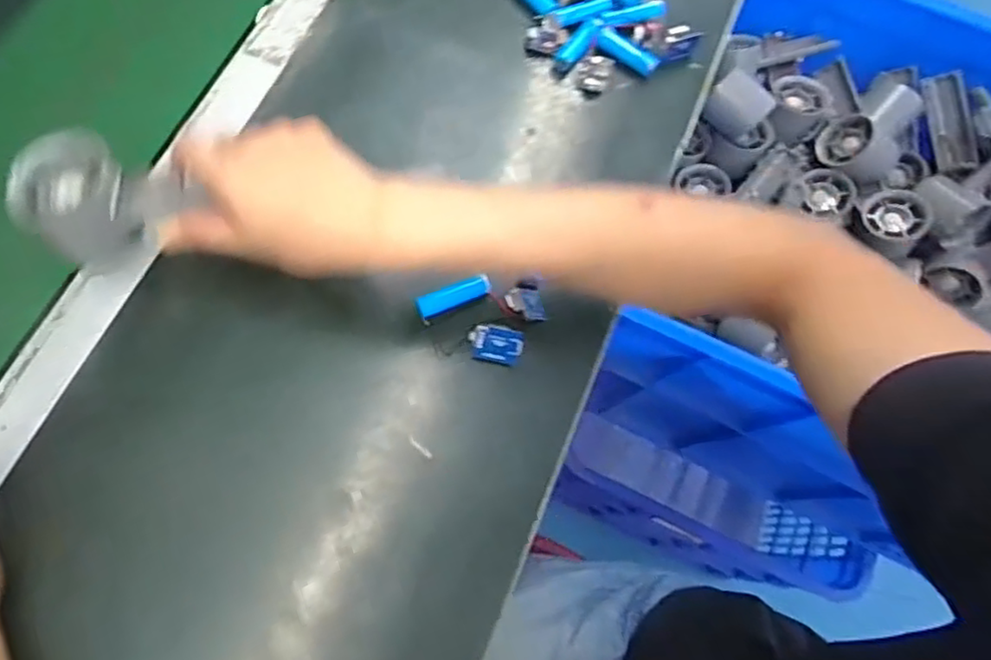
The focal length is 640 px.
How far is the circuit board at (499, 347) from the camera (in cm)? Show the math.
Edge pixels: (468, 340), (524, 340)
Real span ≈ 3.7 cm
Apparent span = 524 − 468 = 56 px
Distance = focal length × real span / apparent span = 640 × 3.7 / 56 = 42.3 cm
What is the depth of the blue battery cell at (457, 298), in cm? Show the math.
Edge pixels: (417, 311), (489, 280)
Real span ≈ 5.3 cm
Apparent span = √((489 − 417)² + (311 − 280)²) = 78 px
Distance = focal length × real span / apparent span = 640 × 5.3 / 78 = 43.5 cm
